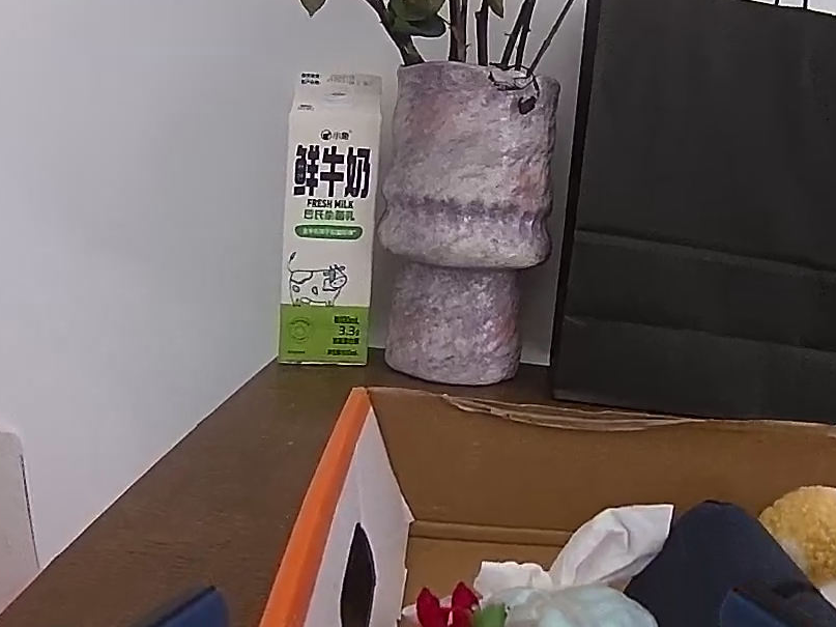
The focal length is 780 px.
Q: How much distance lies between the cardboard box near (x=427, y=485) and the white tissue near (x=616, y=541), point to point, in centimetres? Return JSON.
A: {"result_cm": 10.9}
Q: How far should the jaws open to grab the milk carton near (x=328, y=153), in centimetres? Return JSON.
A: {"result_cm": 6.9}
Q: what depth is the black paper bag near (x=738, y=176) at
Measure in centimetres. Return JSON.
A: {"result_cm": 53.2}
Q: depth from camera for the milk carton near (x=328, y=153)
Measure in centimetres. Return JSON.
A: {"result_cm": 56.3}
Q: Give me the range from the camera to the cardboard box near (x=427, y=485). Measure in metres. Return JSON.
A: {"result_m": 0.353}
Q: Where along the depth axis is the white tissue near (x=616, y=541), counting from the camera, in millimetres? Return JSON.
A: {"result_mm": 274}
